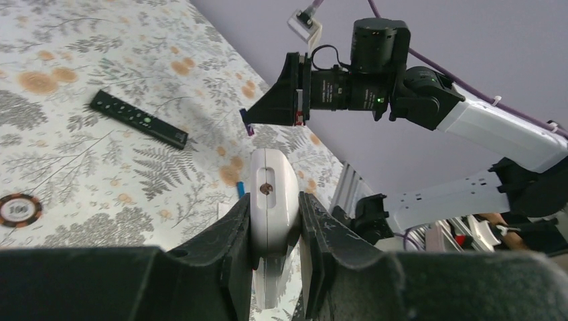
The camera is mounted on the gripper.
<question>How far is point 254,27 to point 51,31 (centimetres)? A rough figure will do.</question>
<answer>47 centimetres</answer>
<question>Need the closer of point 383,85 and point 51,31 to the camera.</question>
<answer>point 383,85</answer>
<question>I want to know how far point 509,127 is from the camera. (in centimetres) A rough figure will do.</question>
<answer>39 centimetres</answer>
